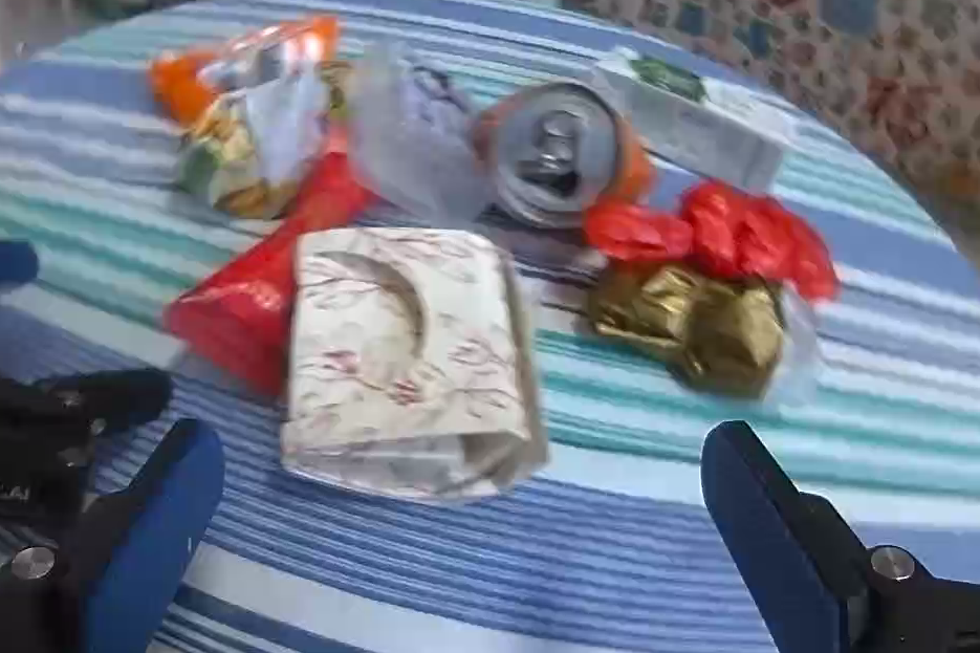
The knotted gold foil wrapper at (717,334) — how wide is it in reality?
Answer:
Approximately 1.5 in.
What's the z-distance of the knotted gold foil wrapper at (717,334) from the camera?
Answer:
Estimated at 8.6 in.
